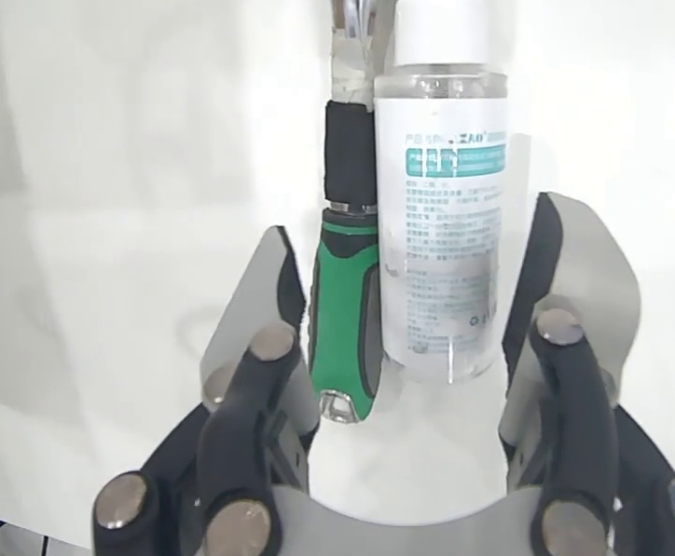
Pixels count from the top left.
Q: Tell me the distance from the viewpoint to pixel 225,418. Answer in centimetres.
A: about 8.3 centimeters
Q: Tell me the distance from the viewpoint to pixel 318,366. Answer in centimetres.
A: about 17.6 centimeters
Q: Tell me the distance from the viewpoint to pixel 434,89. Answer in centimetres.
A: about 10.6 centimeters
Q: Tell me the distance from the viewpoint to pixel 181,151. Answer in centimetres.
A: about 18.5 centimeters
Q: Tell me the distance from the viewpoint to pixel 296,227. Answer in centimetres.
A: about 18.3 centimeters
